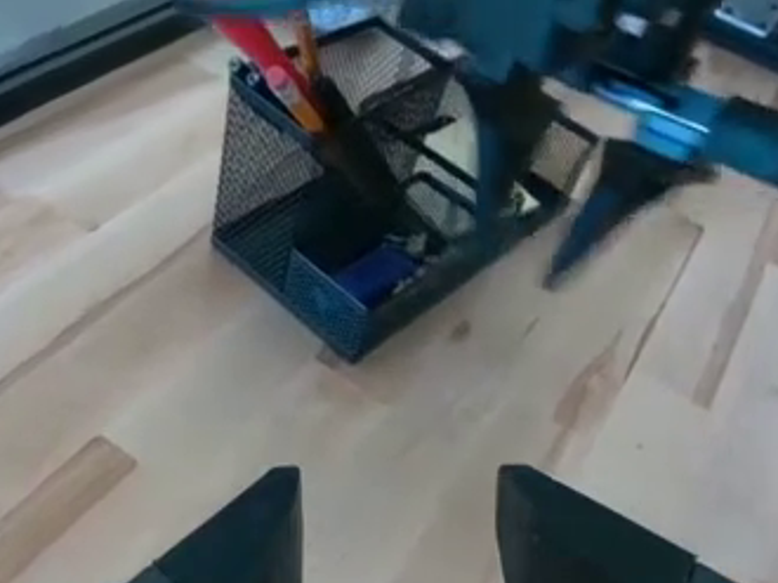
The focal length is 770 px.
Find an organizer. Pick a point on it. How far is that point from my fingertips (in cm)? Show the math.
Where the fingertips would meet: pixel (402, 499), depth ≈ 11.0 cm
Organizer: pixel (302, 220), depth ≈ 37.6 cm
Forward = object depth − fingertip depth = 37.6 − 11.0 = 26.6 cm
Right of the fingertips ≈ -2.4 cm
Down from the fingertips ≈ -9.1 cm
Straight-line distance = √(forward² + right² + down²) = √(26.6² + (-2.4)² + (-9.1)²) = 28.2 cm
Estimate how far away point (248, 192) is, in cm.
36.7
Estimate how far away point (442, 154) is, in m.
0.418
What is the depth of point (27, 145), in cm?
41.1
